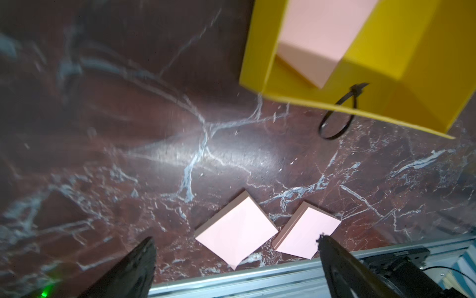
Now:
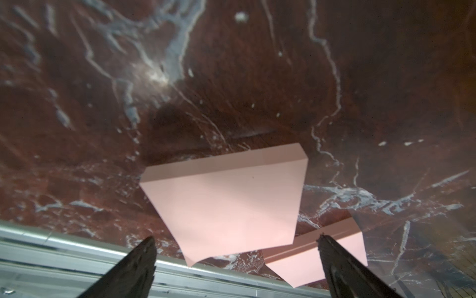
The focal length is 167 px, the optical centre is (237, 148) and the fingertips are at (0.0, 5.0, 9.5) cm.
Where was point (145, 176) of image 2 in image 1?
[195, 235]
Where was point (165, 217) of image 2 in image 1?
[210, 248]
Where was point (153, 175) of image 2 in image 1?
[197, 233]
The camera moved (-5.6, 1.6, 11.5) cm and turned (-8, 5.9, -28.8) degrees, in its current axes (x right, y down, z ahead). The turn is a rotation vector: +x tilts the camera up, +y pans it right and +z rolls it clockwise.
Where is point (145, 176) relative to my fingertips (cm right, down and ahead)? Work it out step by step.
In image 1: (195, 235)
Lens distortion: small
Without the rotation = (195, 235) rotated by (8, -5.9, 28.8) degrees = (148, 177)
Disparity in x = 148 − 145 = 3 px, too small to triangulate
Depth ≈ 7.6 cm
Right of the camera = (x − centre x) × depth ÷ focal length = (145 − 237) × 7.6 ÷ 167 = -4.2 cm
Down from the camera = (y − centre y) × depth ÷ focal length = (176 − 148) × 7.6 ÷ 167 = 1.3 cm
From the fingertips = (right, down, depth) − fingertips = (-4.2, 1.3, 7.6) − (0.0, 5.0, 9.5) = (-4.2, -3.7, -1.9) cm
Is that point where the fingertips would close? no
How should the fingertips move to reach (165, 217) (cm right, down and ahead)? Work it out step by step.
In image 1: (210, 248)
Lens distortion: small, but non-square pixels can throw off triangulation
Depth ≈ 8.8 cm
Right of the camera ≈ -3.8 cm
Down from the camera ≈ 3.4 cm
From the fingertips = (right, down, depth) − fingertips = (-3.8, 3.4, 8.8) − (0.0, 5.0, 9.5) = (-3.8, -1.6, -0.7) cm
Is that point where the fingertips would close? maybe
